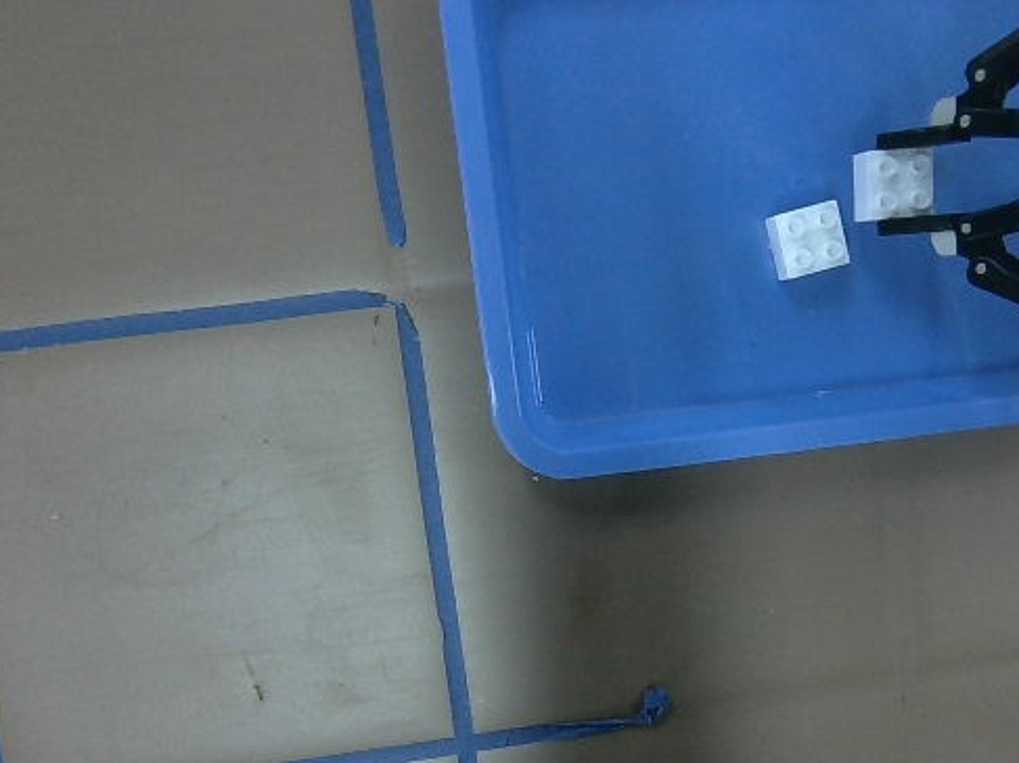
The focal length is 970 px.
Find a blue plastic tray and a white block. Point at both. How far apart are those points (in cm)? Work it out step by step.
Blue plastic tray: pixel (662, 88), depth: about 48.4 cm
White block: pixel (806, 235), depth: about 48.0 cm
Difference in the image plane: about 10.3 cm
Depth difference = 48.4 - 48.0 = 0.4 cm
Distance = sqrt(difference in the image plane^2 + depth difference^2) = sqrt(10.3^2 + 0.4^2) = 10.3 cm
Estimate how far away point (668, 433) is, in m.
0.488
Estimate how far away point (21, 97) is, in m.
0.460
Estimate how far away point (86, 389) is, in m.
0.480
